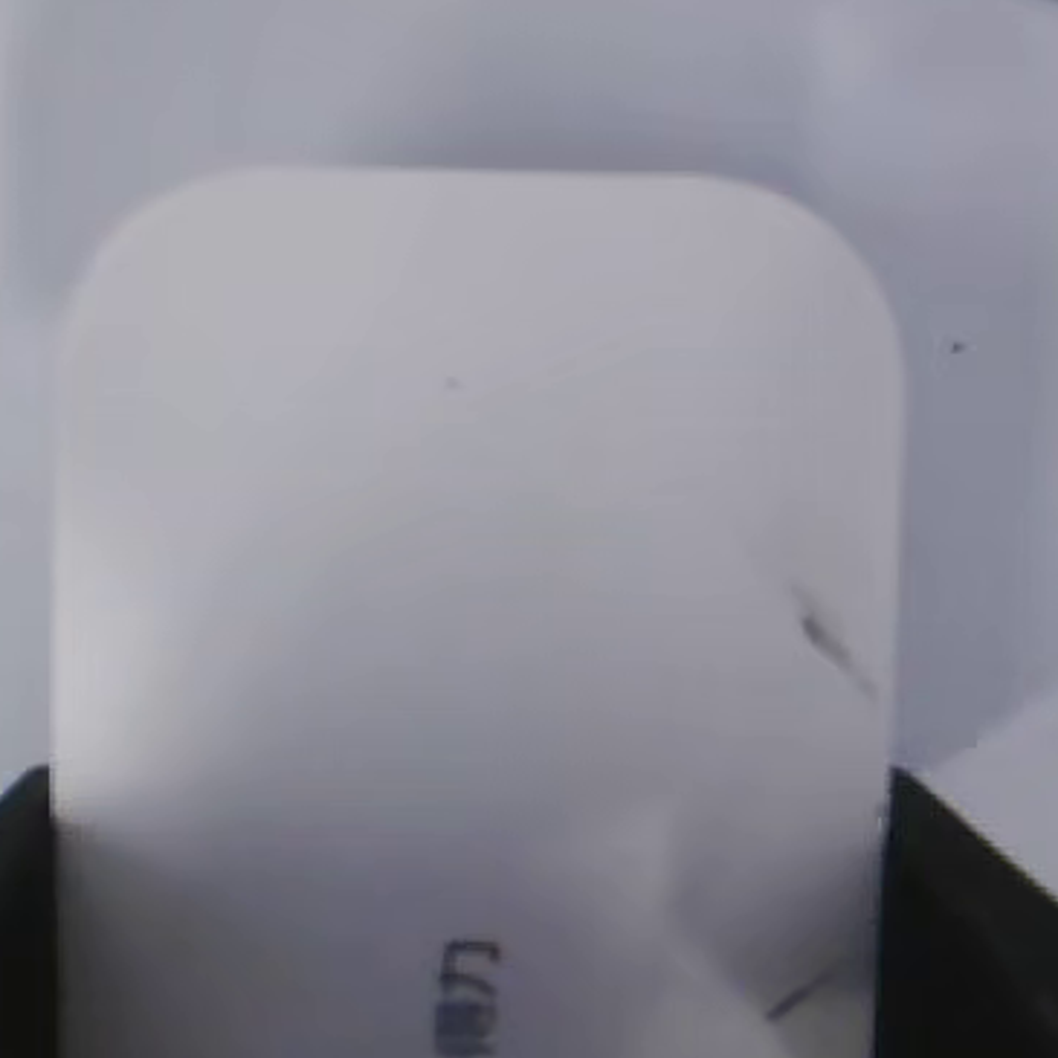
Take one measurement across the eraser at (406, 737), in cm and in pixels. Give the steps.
Physical span ~ 6.2 cm
Opposite edges: (53, 737), (891, 737)
Span in pixels = 891 - 53 = 838 px
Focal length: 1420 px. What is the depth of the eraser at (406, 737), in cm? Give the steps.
Distance from the camera = focal length * physical span / span in pixels = 1420 * 6.2 / 838 = 10.5 cm
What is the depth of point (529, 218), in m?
0.10
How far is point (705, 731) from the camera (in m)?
0.10
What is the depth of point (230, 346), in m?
0.10
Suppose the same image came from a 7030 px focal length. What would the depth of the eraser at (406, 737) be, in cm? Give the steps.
Distance from the camera = focal length * physical span / span in pixels = 7030 * 6.2 / 838 = 52.0 cm
